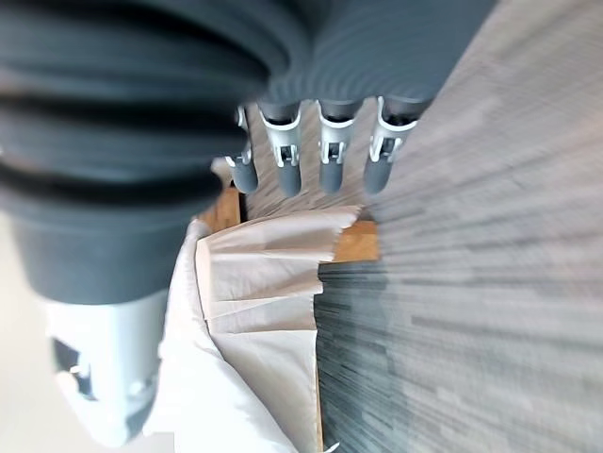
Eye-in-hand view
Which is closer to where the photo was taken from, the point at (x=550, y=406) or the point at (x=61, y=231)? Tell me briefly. It's the point at (x=61, y=231).
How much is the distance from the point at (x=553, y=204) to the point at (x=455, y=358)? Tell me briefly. That's roughly 0.440 m.
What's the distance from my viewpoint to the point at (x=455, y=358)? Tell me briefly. Depth: 0.792 m.
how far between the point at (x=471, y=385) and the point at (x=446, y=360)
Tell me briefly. Roughly 0.079 m in a straight line.
